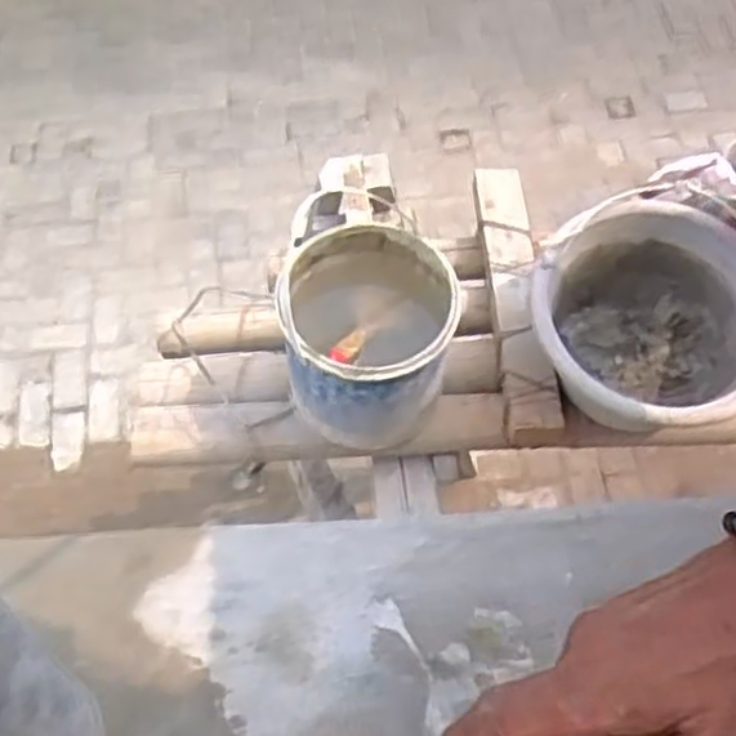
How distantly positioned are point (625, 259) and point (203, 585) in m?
0.702

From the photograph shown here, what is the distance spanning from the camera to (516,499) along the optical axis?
7.814ft

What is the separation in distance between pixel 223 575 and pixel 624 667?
0.211m

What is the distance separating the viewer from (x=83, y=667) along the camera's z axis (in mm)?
434

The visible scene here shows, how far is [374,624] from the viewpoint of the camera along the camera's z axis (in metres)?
0.457

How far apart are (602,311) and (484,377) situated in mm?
153

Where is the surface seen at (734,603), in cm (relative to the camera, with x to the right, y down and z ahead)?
(11.4, 7.3, 31.2)

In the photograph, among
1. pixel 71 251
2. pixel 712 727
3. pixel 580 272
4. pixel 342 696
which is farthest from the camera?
pixel 71 251

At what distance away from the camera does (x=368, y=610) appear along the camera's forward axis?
460mm

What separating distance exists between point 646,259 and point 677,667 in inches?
30.37

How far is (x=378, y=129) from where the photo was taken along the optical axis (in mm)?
2841

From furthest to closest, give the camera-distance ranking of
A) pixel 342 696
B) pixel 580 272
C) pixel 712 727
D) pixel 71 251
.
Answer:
pixel 71 251 > pixel 580 272 > pixel 342 696 > pixel 712 727

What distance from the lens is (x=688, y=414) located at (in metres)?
0.902

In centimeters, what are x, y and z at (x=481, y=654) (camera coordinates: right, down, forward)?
(5.1, 13.0, 45.0)

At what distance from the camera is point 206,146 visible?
2.785 m

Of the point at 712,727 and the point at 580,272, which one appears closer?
the point at 712,727

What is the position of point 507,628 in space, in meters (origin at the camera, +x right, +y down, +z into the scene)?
(0.064, 0.120, 0.458)

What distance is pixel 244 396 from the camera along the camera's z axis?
1.071 m

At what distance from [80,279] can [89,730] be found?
7.817 ft

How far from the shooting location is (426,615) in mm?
461

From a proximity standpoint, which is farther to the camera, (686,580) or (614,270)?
(614,270)

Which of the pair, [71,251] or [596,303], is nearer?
[596,303]

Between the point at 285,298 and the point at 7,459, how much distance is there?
1634mm
